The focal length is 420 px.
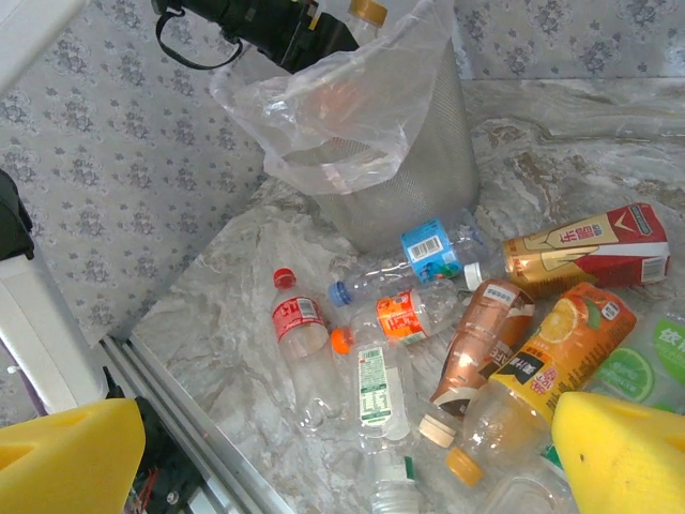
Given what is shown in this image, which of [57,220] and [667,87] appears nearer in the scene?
[667,87]

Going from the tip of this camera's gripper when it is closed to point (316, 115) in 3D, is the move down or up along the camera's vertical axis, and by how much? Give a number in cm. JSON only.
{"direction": "up", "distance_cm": 15.3}

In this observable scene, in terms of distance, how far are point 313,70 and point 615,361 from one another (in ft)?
1.103

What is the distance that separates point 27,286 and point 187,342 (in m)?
0.318

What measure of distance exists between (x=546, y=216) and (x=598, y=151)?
12.0cm

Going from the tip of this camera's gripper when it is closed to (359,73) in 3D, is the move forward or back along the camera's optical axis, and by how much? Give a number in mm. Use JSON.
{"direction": "forward", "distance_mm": 243}

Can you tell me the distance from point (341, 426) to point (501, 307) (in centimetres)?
21.5

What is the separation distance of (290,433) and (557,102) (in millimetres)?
592

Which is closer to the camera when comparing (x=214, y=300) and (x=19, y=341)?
(x=19, y=341)

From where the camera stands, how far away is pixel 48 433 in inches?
2.88

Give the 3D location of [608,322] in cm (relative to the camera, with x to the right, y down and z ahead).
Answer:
(22.2, 5.5, 34.8)

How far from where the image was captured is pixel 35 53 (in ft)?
1.010

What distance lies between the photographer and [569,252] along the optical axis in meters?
0.394

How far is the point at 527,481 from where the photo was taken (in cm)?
32.1

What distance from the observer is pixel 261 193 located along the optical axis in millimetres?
834

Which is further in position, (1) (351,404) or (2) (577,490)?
(1) (351,404)

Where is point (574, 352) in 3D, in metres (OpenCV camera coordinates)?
(0.192, 0.079, 0.346)

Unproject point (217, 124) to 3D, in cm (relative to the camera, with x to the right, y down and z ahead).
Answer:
(-24.7, -26.0, 81.5)

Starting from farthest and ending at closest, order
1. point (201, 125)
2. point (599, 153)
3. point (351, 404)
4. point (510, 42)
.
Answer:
point (201, 125)
point (510, 42)
point (599, 153)
point (351, 404)

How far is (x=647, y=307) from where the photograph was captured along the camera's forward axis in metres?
0.394

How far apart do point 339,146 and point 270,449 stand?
0.347 meters

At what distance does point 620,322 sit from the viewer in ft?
1.143

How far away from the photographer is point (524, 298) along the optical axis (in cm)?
40.0

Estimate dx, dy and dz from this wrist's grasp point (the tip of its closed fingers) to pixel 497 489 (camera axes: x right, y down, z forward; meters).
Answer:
(0.124, 0.154, 0.244)

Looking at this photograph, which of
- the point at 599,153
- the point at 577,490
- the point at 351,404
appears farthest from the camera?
the point at 599,153

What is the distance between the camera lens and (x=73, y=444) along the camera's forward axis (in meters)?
0.072

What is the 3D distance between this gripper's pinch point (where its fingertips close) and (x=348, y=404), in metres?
0.396
